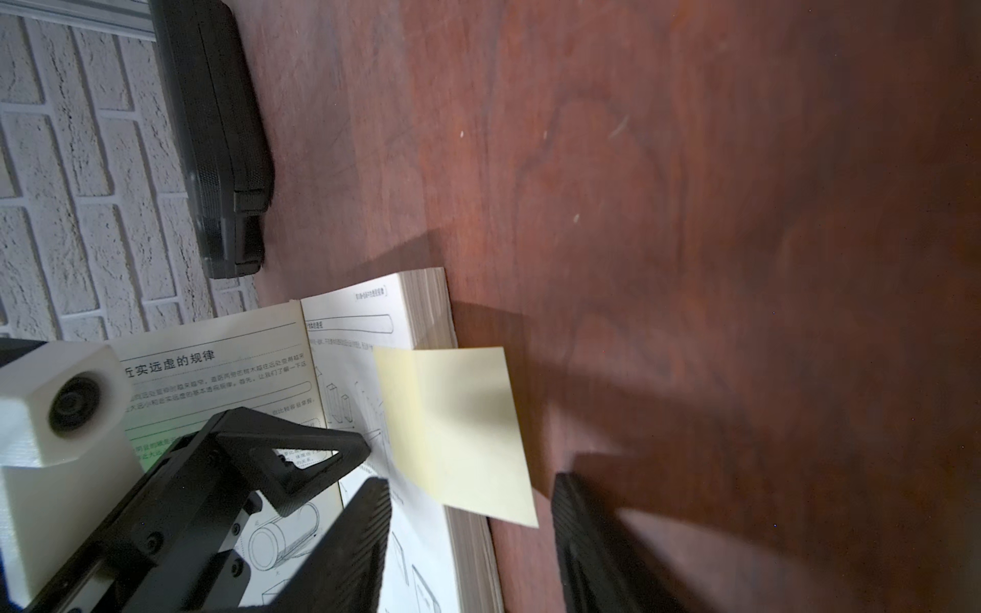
[request] In this image, is the page at column 355, row 317 less than 20 cm from the tips of the fingers? True or false?
[reply] True.
[request] Left or right: where is the drawing book relative to the jaws? Reply in plain English.
[reply] Left!
[request] Is the note at column 454, row 432 inside 1 cm of the manipulator's finger tips? True or false?
[reply] False.
[request] How much approach distance remains between the fingertips and the drawing book, in centimeters? Round it. Reply in plain English.
[reply] The drawing book is 13 cm ahead.
